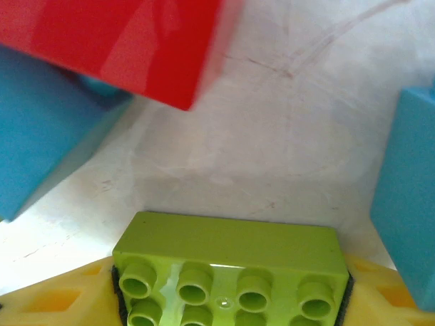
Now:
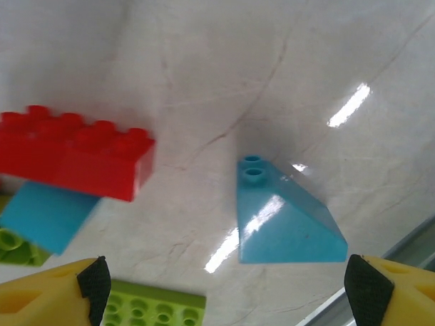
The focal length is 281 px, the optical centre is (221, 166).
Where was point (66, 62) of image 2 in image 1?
out of view
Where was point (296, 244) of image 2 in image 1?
out of view
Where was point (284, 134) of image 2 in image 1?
out of view
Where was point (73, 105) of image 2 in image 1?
out of view
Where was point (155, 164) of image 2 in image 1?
[229, 57]
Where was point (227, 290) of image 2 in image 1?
hidden
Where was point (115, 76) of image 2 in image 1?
out of view
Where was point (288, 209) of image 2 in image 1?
out of view
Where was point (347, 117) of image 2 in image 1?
out of view
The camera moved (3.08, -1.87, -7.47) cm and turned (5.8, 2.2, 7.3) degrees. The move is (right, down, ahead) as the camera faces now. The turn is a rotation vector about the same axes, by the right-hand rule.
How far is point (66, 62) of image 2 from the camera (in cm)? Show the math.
Same point in image 1: out of view, so can't triangulate
Depth by eye: about 12.8 cm
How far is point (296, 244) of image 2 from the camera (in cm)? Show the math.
Same point in image 1: out of view, so can't triangulate
Depth by eye: about 12.1 cm
